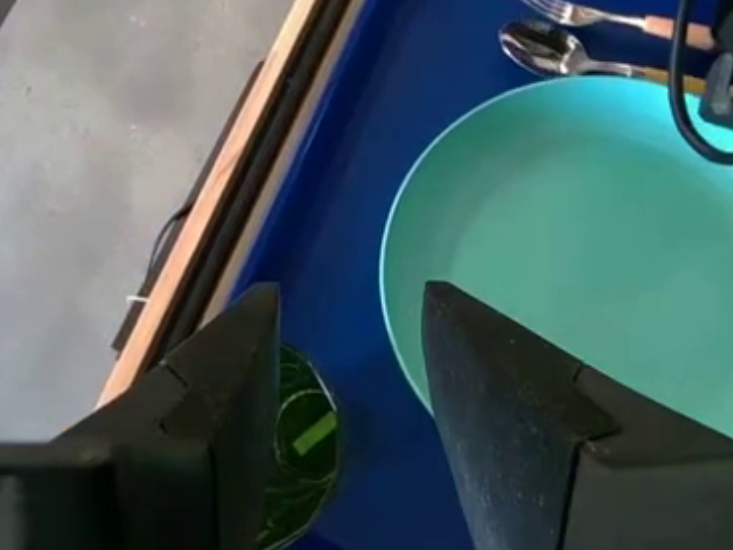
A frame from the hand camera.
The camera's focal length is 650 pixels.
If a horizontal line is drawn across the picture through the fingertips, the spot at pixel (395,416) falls below it.
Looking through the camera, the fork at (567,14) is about 0.468m away.
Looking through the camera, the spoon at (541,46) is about 0.444m away.
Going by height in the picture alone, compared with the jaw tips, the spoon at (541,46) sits higher.
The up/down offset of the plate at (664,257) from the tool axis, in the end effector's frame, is 0.112m down.
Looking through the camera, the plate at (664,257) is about 0.396m away.
